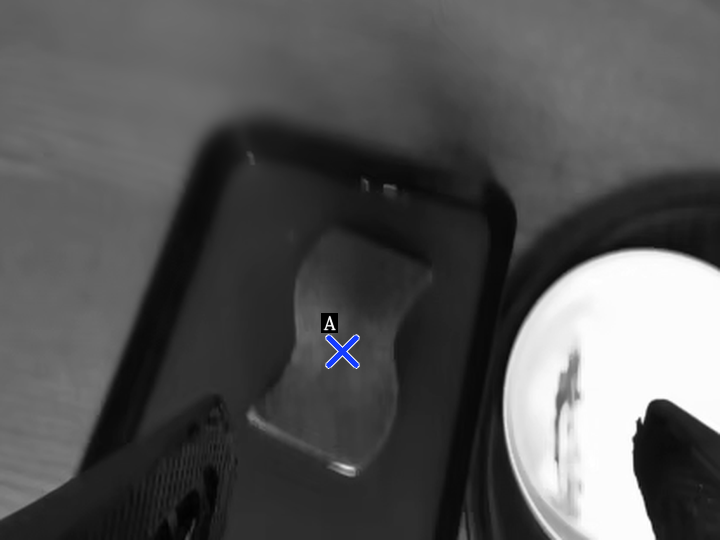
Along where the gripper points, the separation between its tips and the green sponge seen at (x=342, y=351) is 7 in.
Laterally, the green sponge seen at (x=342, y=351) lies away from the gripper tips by 2 in to the left.
